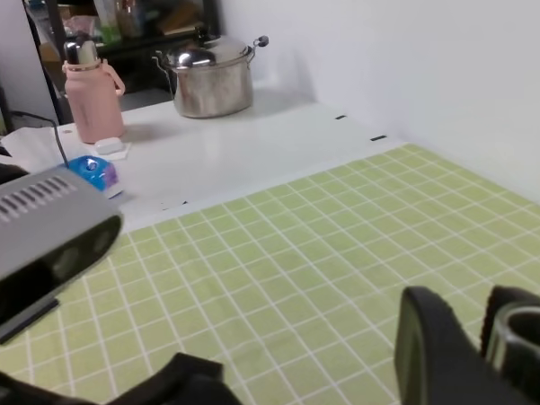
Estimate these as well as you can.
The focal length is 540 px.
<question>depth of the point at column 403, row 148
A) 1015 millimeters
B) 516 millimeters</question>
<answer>A) 1015 millimeters</answer>
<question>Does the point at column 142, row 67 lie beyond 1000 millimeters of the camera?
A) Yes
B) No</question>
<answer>A) Yes</answer>
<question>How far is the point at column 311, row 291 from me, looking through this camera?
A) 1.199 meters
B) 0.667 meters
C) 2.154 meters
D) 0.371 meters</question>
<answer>B) 0.667 meters</answer>
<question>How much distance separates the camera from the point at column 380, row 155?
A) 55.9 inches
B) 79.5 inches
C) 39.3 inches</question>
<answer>C) 39.3 inches</answer>
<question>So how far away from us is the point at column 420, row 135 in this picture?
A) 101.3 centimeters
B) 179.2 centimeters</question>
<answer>A) 101.3 centimeters</answer>
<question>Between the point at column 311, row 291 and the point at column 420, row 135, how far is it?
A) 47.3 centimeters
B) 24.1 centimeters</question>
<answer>A) 47.3 centimeters</answer>
